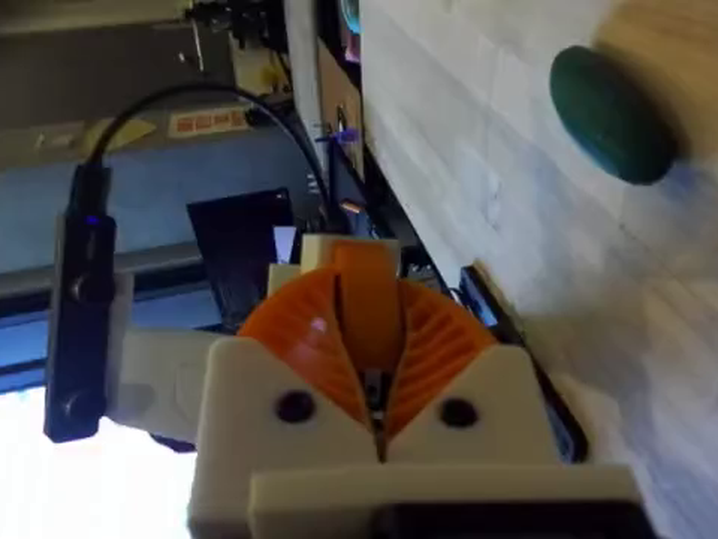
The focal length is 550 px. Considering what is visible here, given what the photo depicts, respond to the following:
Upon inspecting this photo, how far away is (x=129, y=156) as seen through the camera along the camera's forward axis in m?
2.848

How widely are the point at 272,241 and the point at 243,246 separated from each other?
0.105 meters

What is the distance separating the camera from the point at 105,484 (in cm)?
296.1

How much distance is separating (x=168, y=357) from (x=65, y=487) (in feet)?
10.455

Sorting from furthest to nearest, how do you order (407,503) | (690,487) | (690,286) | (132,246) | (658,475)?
(132,246), (658,475), (690,487), (690,286), (407,503)

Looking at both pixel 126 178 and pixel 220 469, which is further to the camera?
pixel 126 178

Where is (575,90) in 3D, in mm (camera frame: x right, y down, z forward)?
(101, -84, 252)

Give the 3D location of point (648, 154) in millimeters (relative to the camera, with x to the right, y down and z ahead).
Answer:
(121, -48, 225)

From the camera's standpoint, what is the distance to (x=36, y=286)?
3.047 m

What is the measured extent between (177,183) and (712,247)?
9.876 ft

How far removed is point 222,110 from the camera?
3.154m

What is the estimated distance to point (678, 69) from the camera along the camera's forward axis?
22.4 cm

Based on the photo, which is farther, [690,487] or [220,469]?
[690,487]

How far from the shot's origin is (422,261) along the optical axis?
672 millimetres

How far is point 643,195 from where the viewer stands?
0.258 meters

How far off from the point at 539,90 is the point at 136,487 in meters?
3.187

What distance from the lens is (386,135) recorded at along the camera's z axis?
724 millimetres

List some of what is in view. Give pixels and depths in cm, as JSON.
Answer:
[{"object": "teal vegetable", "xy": [614, 114], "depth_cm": 23.4}]
